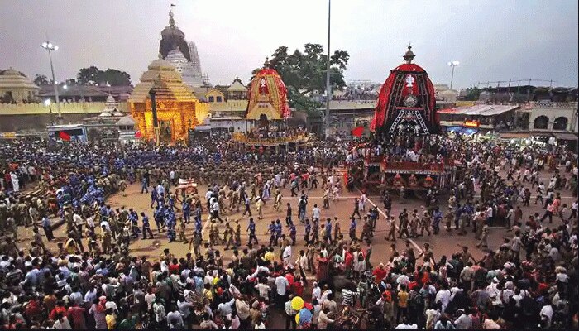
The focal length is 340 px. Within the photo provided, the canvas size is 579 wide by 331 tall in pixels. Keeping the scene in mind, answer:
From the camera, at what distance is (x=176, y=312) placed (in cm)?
635

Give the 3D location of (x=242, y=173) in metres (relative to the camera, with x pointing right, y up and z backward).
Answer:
(-2.61, -0.44, -19.25)

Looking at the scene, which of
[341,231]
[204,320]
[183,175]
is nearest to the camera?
[204,320]

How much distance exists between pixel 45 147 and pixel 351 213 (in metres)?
26.5

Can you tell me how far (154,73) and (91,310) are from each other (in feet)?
118

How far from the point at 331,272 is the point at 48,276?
6596 millimetres

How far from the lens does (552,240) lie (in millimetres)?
8898

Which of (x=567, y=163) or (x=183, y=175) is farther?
(x=183, y=175)

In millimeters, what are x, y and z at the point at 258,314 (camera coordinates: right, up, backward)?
(-562, -2707, -6250)

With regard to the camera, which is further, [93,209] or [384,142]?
[384,142]

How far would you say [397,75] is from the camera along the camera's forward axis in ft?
59.2

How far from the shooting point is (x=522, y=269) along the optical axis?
806cm

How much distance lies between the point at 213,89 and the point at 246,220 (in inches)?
1441

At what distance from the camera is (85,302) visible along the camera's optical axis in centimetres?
691

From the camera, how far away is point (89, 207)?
557 inches

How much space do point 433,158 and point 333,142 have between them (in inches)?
576

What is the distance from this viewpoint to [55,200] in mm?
15328

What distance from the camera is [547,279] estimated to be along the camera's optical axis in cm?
738

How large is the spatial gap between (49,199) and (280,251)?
11.7 meters

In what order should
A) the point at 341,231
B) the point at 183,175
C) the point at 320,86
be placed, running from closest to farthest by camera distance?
1. the point at 341,231
2. the point at 183,175
3. the point at 320,86

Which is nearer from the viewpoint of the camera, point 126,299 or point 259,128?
point 126,299

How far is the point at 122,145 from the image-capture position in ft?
102

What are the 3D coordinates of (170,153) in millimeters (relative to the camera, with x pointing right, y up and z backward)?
(-8264, 835, -24000)
